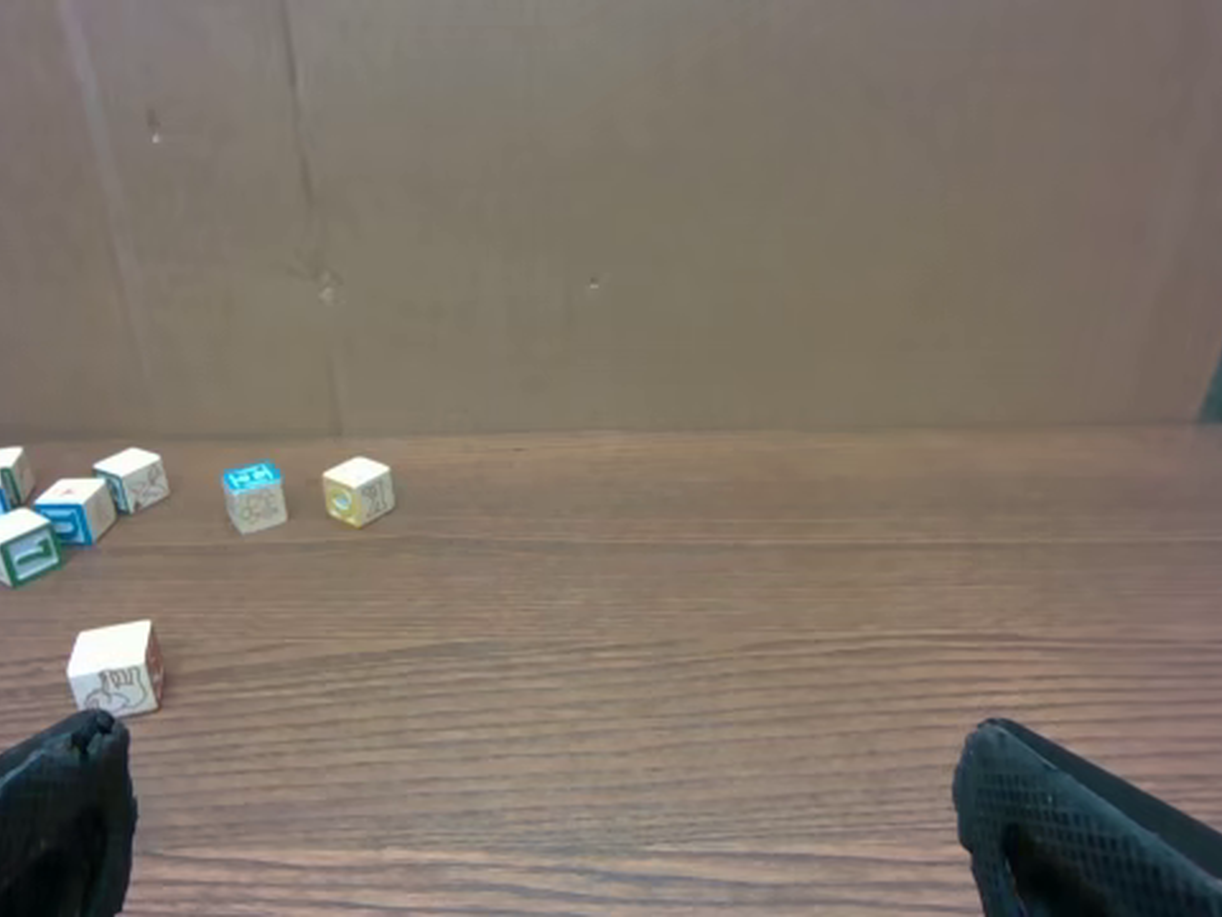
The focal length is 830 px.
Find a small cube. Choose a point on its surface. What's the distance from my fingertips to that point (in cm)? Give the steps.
Where the fingertips would meet: at (561, 758), depth ≈ 9.5 cm
Small cube: at (19, 551), depth ≈ 45.3 cm
Forward = object depth - fingertip depth = 45.3 - 9.5 = 35.8 cm
Right of the fingertips ≈ -30.0 cm
Down from the fingertips ≈ 1.9 cm
Straight-line distance = √(forward² + right² + down²) = √(35.8² + (-30.0)² + 1.9²) = 46.7 cm
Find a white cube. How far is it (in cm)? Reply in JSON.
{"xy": [131, 472], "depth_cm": 52.3}
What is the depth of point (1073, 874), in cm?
7.5
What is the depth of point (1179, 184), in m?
0.562
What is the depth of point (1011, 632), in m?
0.404
